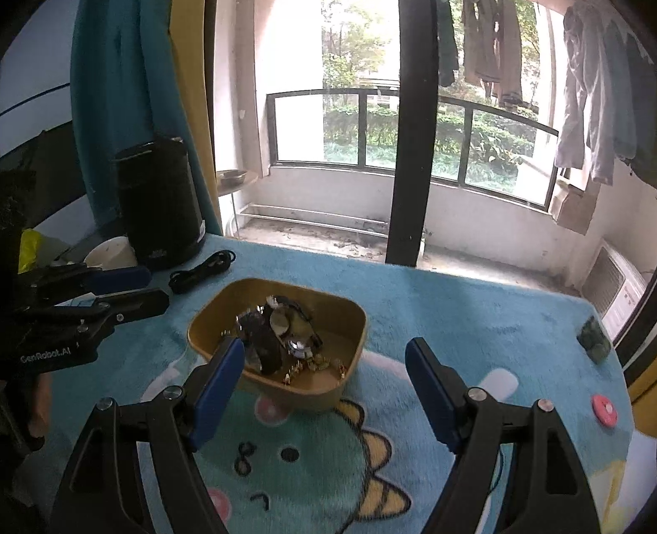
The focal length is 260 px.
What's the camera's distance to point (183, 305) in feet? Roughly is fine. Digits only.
1
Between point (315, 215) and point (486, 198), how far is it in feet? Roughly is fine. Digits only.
4
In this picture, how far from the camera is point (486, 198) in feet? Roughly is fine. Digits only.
5
